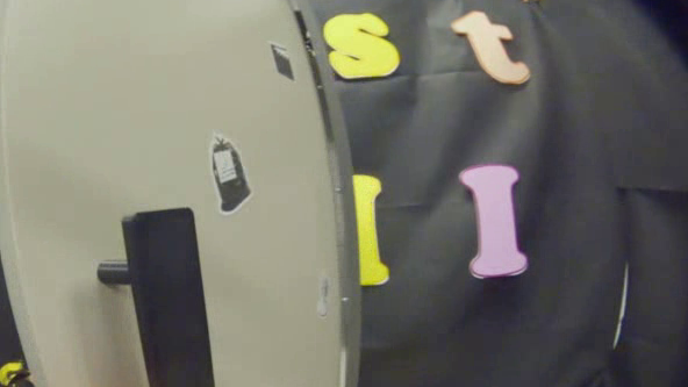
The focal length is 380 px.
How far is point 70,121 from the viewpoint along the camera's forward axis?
0.10 meters

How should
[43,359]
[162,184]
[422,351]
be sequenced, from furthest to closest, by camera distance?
[422,351]
[162,184]
[43,359]

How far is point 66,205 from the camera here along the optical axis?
0.316ft

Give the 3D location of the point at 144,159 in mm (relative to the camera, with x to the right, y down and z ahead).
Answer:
(-79, -19, 137)

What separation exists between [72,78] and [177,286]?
0.317 ft

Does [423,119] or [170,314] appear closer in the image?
[170,314]

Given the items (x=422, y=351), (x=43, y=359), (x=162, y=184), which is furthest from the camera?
(x=422, y=351)

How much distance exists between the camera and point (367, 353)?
0.84m

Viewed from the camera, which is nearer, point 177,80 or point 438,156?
point 177,80

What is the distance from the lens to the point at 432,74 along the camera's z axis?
917 millimetres

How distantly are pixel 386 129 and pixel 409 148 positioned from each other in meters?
0.07

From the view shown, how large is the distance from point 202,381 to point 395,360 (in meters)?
0.84

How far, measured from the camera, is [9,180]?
0.08m

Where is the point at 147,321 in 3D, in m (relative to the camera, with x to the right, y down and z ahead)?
(-0.054, 0.040, 0.087)

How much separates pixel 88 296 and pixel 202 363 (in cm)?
4.8

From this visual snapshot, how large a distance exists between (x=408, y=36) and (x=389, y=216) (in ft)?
1.80

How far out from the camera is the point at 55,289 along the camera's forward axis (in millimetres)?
85

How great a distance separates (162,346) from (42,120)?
95 millimetres

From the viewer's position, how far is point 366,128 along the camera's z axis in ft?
2.99

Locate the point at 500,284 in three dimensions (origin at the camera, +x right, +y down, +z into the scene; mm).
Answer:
(405, 212, 849)

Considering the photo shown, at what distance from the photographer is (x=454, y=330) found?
841 mm

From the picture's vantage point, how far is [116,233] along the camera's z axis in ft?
0.38
